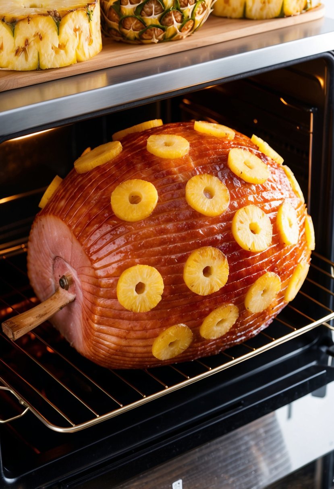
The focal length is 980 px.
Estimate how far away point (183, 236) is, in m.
1.157
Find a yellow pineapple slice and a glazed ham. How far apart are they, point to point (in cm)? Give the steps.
Yellow pineapple slice: at (137, 128), depth ≈ 127.7 cm
Glazed ham: at (173, 248), depth ≈ 115.3 cm
Offset in the image plane ≈ 16.2 cm
Depth offset = 127.7 - 115.3 = 12.4 cm
Distance = √(offset in the image plane² + depth offset²) = √(16.2² + 12.4²) = 20.4 cm
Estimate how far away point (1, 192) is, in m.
1.386
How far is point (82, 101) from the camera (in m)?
1.035
